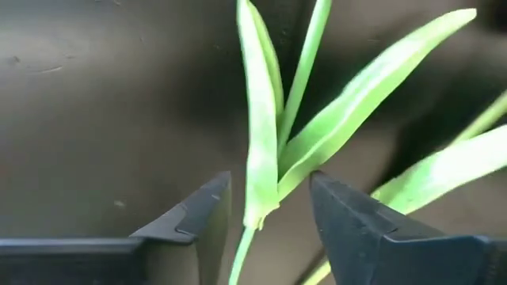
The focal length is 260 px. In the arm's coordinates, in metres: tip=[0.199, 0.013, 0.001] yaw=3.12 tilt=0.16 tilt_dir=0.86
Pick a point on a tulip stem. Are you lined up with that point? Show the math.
Tulip stem: at (252, 214)
Where the gripper would land: (276, 184)
Gap right in the image ≈ -0.009 m
Gap up in the image ≈ -0.004 m
Image right, in the arm's axes = (cos(yaw), sin(yaw)) = (cos(3.12), sin(3.12)) = (-1.000, 0.022)
Image up, in the arm's axes = (-sin(yaw), cos(yaw)) = (-0.022, -1.000)
Move = gap right × image right + gap up × image up = -0.009 × (-1.000, 0.022) + (-0.004) × (-0.022, -1.000) = (0.009, 0.004) m
Goal = tip + move = (0.199, 0.013) + (0.009, 0.004) = (0.208, 0.017) m
Distance to move = √(0.009² + 0.004²) = 0.010 m
Lined up (within 0.02 m)? 0.010 < 0.02, so yes
